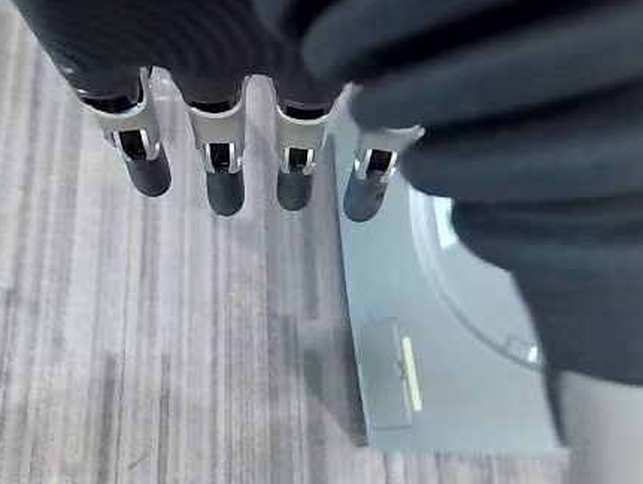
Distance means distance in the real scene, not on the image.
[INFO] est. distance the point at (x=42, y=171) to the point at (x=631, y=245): 690mm
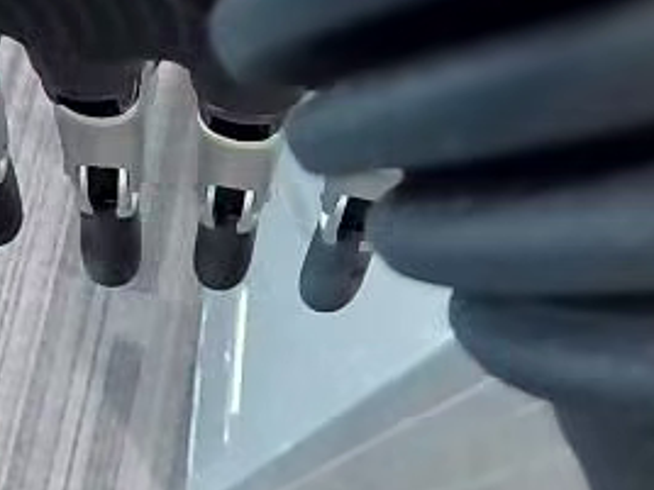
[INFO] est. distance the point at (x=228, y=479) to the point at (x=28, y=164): 372mm
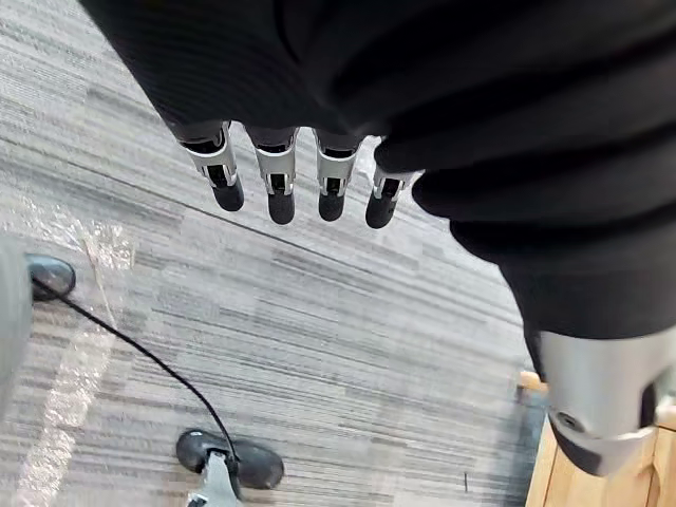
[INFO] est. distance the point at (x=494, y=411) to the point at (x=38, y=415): 942mm
